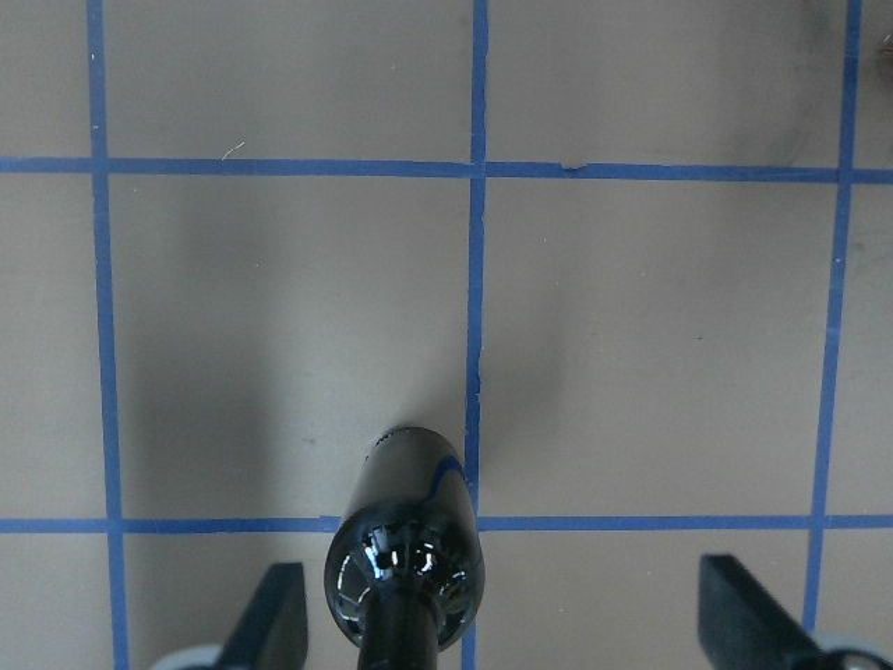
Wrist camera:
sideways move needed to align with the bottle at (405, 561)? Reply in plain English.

Seen from the wrist camera, the bottle at (405, 561) is offset from the fingertips by 1.2 inches to the left.

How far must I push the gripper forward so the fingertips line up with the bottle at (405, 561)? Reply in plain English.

Only counting the approach direction, the bottle at (405, 561) is forward of the fingertip plane by 4.2 inches.

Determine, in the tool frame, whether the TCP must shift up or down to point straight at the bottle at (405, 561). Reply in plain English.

In the gripper frame, pointing straight at the bottle at (405, 561) requires the gripper to move down.

